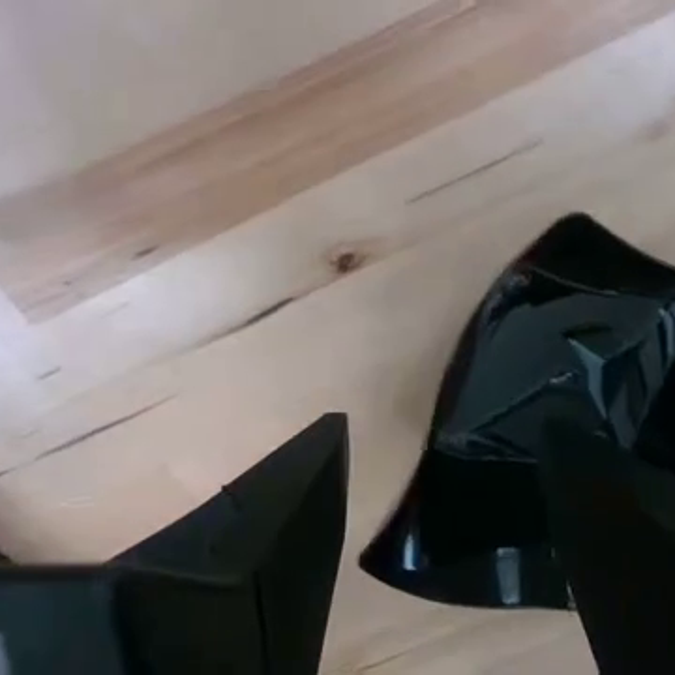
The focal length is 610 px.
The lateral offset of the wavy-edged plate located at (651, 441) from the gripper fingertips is 3.6 centimetres to the right.
